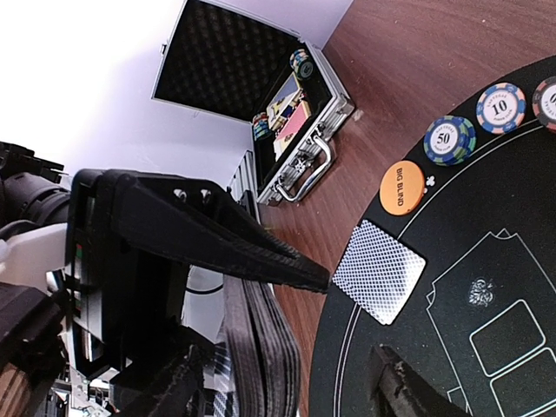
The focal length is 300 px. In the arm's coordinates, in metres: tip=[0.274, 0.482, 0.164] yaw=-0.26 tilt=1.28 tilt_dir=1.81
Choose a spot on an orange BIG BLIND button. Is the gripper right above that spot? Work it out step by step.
Orange BIG BLIND button: pixel (402, 186)
Where the gripper would land: (468, 347)
Gap right in the picture ≈ -0.018 m
Gap up in the picture ≈ 0.141 m
Picture right, in the arm's axes = (cos(yaw), sin(yaw)) = (cos(-0.26), sin(-0.26)) = (0.966, -0.257)
Picture up, in the arm's axes = (-sin(yaw), cos(yaw)) = (0.257, 0.966)
Move = gap right × picture right + gap up × picture up = -0.018 × (0.966, -0.257) + 0.141 × (0.257, 0.966) = (0.019, 0.141) m
Target = tip + move = (0.274, 0.482) + (0.019, 0.141) = (0.293, 0.623) m
Length of the move = √(0.019² + 0.141²) = 0.142 m
Lined up (within 0.02 m)? 0.142 ≥ 0.02, so no
